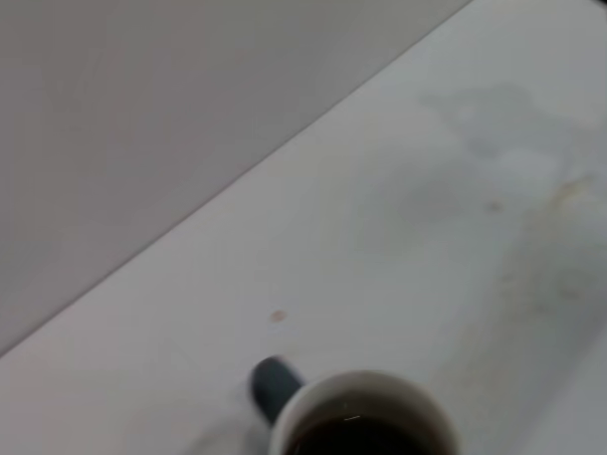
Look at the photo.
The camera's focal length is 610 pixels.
<question>Tell me whether point (125, 418) is closer to the camera than point (555, 131). Yes or no?</question>
<answer>yes</answer>
<question>So how far away from us is point (556, 187) in this picture?</question>
<answer>roughly 0.47m</answer>
<question>Give me the depth of point (394, 226).</question>
<answer>roughly 0.45m</answer>
<question>From this vantage point, how far off is point (384, 14)?</question>
<answer>roughly 0.53m</answer>
<question>Do you think point (416, 146) or point (79, 408) is closer to the camera?</question>
<answer>point (79, 408)</answer>
<question>In the actual world, point (416, 146) is how far from point (79, 408)?</question>
<answer>roughly 0.32m</answer>
<question>what's the real distance point (555, 131) to point (125, 418)</question>
<answer>roughly 0.39m</answer>
